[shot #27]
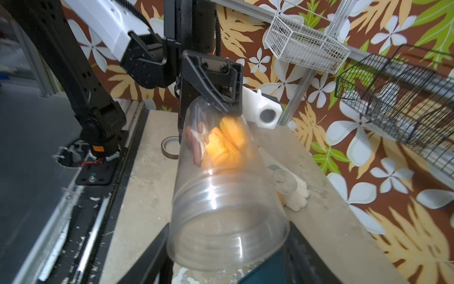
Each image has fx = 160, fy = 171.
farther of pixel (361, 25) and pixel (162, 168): pixel (361, 25)
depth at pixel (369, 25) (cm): 54.2
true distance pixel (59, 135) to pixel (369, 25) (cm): 103.4
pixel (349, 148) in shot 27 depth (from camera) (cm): 58.3
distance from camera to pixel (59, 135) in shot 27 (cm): 45.6
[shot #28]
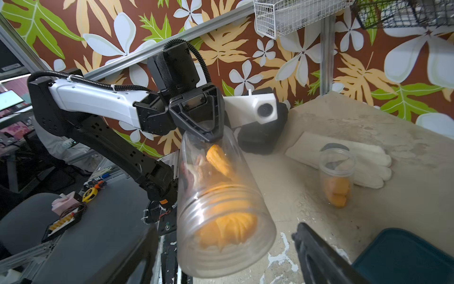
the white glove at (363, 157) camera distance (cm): 42.3
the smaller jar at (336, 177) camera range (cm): 31.8
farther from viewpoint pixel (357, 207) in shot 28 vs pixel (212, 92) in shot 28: pixel (357, 207) in shot 28
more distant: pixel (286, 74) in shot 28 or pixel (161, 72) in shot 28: pixel (286, 74) in shot 28
